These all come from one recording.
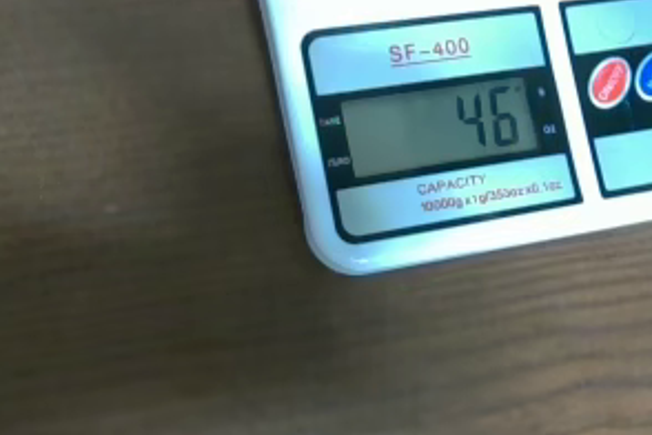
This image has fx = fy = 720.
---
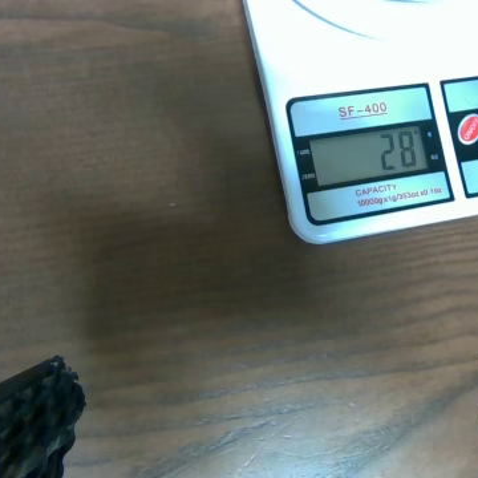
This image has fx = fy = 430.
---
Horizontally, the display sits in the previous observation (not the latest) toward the right.
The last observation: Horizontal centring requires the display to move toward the left.
